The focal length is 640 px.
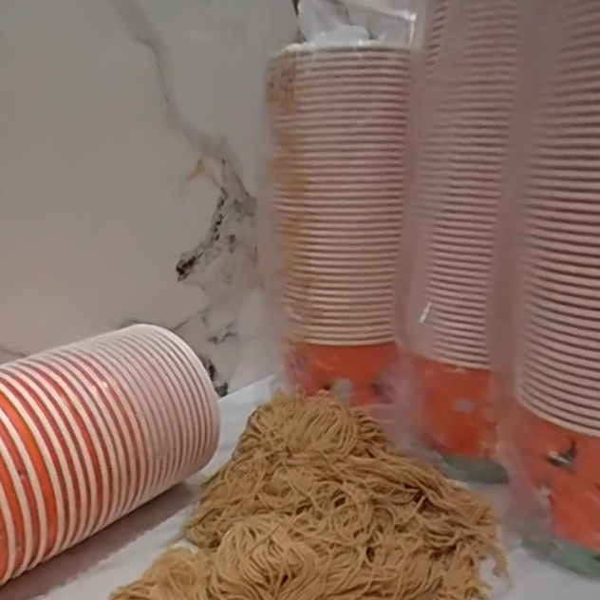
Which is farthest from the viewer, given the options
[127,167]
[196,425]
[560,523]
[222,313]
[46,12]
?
[222,313]

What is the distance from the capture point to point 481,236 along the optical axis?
1.917 feet

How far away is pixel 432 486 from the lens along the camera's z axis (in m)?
0.583

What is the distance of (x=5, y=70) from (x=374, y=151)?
0.392m

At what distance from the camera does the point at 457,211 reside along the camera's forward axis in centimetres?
60.0

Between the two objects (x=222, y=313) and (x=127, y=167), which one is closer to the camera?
(x=127, y=167)

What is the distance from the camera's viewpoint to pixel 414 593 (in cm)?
47.3

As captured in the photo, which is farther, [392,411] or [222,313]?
[222,313]

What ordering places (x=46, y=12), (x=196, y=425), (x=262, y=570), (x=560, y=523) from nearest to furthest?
(x=262, y=570) < (x=560, y=523) < (x=196, y=425) < (x=46, y=12)

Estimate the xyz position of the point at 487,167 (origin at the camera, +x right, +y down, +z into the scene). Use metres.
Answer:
(0.166, -0.117, 0.567)

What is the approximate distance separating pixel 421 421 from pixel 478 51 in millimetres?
369

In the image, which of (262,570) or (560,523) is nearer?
(262,570)

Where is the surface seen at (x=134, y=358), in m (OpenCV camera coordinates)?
(-0.151, 0.053, 0.584)

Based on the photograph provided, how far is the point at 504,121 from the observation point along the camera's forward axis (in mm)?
536

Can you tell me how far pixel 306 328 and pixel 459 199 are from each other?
21.4 centimetres

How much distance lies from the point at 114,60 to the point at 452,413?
521mm

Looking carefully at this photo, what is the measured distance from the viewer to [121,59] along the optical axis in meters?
0.697

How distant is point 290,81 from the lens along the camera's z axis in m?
0.659

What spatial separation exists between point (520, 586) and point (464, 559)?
47 mm

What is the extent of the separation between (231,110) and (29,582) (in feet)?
1.874

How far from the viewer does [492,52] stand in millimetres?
555

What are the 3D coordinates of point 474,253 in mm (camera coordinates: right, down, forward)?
(162, -43, 596)

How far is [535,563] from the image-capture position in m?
0.540
